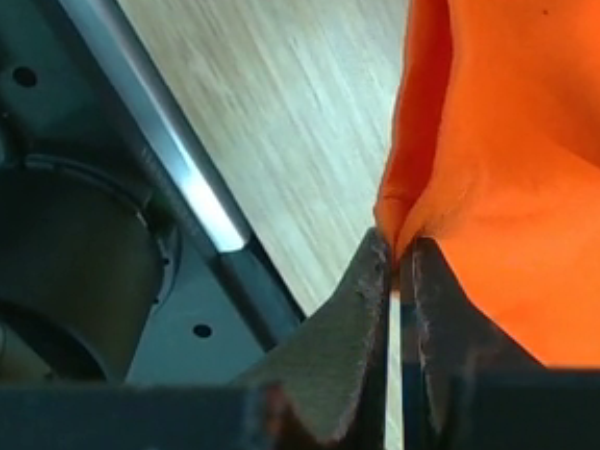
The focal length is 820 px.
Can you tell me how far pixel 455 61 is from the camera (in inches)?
7.58

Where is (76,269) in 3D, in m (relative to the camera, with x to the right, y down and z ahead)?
(-0.056, 0.011, 0.220)

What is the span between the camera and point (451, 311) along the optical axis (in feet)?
0.35

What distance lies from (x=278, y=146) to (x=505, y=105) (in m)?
0.07

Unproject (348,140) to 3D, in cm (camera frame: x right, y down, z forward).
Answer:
(1.5, -2.5, 24.0)

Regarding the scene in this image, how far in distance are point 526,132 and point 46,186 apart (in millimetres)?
133

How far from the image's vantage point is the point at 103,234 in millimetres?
234

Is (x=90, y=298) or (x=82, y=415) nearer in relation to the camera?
(x=82, y=415)

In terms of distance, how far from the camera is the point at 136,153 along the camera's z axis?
24.8cm

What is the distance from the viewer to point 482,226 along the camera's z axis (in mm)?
223

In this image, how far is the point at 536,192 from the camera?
21.9 cm

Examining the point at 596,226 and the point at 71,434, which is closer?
the point at 71,434

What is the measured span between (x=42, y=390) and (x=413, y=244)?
111 mm

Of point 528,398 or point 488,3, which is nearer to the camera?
point 528,398

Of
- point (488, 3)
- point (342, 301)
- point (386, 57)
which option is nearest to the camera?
point (342, 301)

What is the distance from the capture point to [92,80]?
0.24 meters

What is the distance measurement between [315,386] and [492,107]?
5.40 inches

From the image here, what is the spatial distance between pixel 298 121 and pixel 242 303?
0.241 feet

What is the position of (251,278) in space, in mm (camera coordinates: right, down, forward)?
(-15, 17, 277)

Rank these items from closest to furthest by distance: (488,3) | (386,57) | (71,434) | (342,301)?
1. (71,434)
2. (342,301)
3. (488,3)
4. (386,57)

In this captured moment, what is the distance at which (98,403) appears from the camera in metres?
0.04

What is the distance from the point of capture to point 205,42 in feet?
0.74

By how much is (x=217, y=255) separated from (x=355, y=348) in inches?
7.11
